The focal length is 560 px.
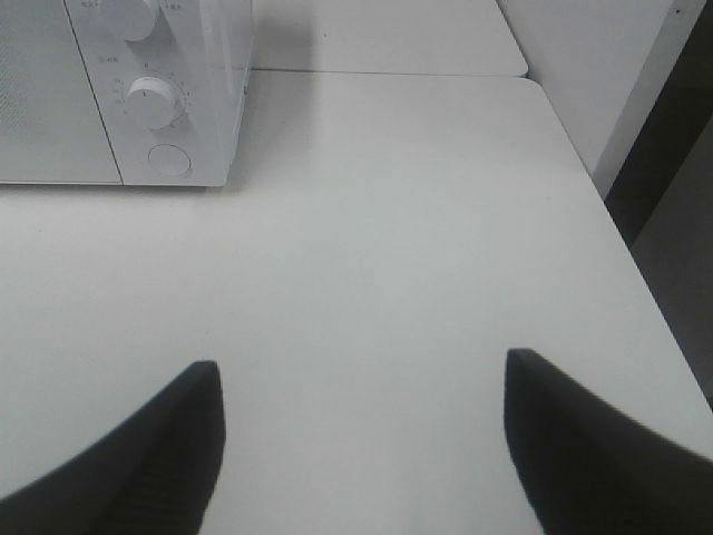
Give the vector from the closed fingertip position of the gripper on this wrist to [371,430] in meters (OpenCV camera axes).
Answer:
(0.010, 0.091, 0.253)

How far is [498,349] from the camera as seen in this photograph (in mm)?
422

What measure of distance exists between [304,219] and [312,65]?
275 mm

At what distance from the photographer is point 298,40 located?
2.416 ft

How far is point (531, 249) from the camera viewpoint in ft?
1.63

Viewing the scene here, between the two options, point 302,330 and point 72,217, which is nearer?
point 302,330

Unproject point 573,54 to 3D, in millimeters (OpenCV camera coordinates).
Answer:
(243, -216, 629)

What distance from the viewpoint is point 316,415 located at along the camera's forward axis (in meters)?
0.38

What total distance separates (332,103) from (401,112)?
8.0 centimetres

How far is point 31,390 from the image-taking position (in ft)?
1.26

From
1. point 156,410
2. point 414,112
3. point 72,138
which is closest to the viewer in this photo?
point 156,410

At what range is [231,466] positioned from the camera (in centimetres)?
35.4

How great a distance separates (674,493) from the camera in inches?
2.54

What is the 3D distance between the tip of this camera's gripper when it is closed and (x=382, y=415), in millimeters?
274

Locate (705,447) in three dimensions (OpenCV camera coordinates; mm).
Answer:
(234, 134, 377)

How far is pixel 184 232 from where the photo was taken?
49.1cm

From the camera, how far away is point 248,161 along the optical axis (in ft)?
1.84

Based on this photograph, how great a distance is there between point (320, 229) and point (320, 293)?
0.242ft

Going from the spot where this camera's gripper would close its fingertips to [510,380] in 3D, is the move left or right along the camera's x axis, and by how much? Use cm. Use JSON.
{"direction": "right", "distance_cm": 3.1}

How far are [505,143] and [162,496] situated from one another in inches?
22.40

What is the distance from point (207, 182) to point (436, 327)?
0.803ft

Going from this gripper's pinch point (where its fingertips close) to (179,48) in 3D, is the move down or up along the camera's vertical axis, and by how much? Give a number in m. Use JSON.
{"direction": "up", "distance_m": 0.178}

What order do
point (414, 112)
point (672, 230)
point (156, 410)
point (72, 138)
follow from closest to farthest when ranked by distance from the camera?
point (156, 410), point (72, 138), point (414, 112), point (672, 230)

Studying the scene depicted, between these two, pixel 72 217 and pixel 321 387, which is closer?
pixel 321 387

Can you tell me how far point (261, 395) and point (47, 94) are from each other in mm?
286

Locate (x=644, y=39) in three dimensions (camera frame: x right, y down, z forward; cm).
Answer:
(25.9, -18.7, 50.6)

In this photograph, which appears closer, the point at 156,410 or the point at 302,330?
the point at 156,410
